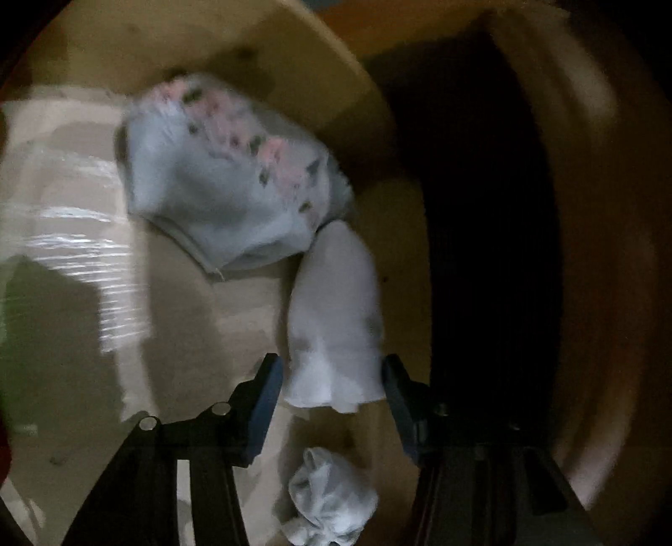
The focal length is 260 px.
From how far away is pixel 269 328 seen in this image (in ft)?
0.500

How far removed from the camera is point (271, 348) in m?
0.154

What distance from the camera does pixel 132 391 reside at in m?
0.092

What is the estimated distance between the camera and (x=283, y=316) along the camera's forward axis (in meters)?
0.161

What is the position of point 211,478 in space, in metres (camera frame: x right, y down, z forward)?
(-0.032, 0.049, 0.049)

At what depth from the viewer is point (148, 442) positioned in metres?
0.057

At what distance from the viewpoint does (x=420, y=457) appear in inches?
2.55

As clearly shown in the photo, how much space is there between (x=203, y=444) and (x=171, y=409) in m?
0.071

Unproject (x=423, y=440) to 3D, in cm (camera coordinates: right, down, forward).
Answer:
(2.9, 4.7, 6.7)

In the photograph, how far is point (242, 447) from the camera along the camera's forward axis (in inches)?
2.55

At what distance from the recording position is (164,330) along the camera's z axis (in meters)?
0.107

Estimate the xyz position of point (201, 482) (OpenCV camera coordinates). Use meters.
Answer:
(-0.034, 0.050, 0.047)

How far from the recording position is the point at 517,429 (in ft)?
0.194

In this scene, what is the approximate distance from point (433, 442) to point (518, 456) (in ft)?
0.095
